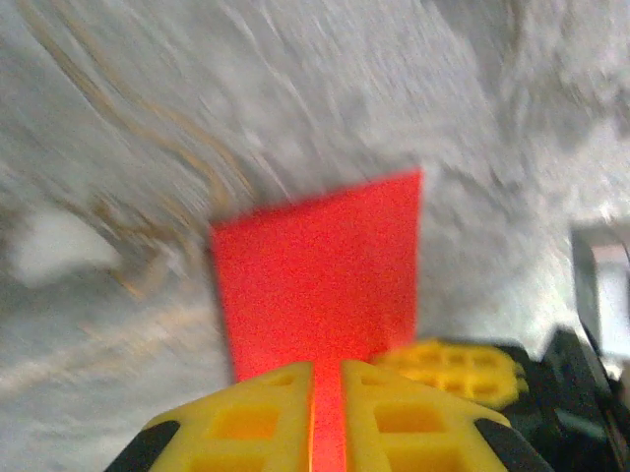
forward reach from fingertips to the thin red paper sheet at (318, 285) = 5.8 cm.
